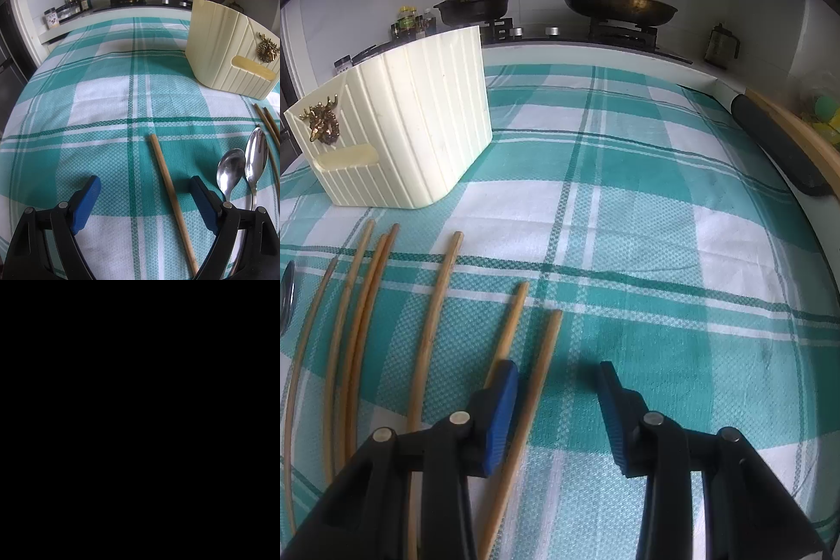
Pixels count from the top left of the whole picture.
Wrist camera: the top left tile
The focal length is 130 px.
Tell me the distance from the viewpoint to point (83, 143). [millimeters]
134mm.
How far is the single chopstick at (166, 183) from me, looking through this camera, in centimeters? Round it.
11cm.
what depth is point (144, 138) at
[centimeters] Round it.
13cm.
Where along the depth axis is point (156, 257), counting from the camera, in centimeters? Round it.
8cm.
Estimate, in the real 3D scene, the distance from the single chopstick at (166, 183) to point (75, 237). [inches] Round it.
4in.
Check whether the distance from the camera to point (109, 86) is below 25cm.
Yes.
